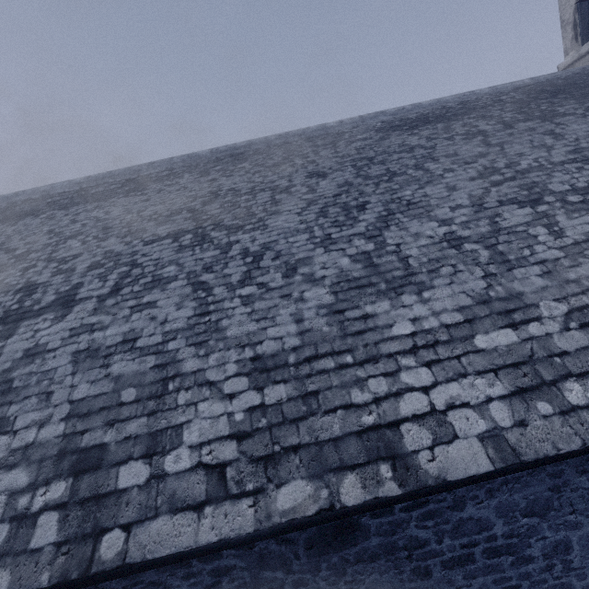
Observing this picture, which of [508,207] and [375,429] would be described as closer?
[375,429]

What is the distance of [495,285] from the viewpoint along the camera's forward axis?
4371 millimetres

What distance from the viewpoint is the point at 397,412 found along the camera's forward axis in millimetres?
3424

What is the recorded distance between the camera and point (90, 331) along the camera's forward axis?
4.78m

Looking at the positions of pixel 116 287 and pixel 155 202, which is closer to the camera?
pixel 116 287

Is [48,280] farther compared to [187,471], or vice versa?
[48,280]

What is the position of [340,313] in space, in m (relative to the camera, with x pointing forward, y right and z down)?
(4.40, 0.68, 0.28)

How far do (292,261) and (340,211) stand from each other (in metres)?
1.66

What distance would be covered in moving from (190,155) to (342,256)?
20.7 feet

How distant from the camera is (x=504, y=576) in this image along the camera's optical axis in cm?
332

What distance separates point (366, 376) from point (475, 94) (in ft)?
32.7

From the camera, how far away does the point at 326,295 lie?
464cm

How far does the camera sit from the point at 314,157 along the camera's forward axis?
307 inches

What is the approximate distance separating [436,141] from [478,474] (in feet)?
24.2

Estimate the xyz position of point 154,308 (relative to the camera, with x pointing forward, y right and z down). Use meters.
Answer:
(4.91, -2.34, 0.24)

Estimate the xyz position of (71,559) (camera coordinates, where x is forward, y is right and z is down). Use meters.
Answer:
(2.91, -2.21, 2.62)

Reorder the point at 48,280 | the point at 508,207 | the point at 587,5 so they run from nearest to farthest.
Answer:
1. the point at 508,207
2. the point at 48,280
3. the point at 587,5

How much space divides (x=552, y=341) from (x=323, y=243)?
3566 mm

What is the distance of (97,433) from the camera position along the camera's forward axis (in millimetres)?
3697

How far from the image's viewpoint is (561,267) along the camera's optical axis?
175 inches

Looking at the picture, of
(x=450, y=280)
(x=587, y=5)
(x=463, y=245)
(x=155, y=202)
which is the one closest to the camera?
(x=450, y=280)

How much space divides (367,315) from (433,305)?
3.18 ft

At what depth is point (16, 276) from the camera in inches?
243
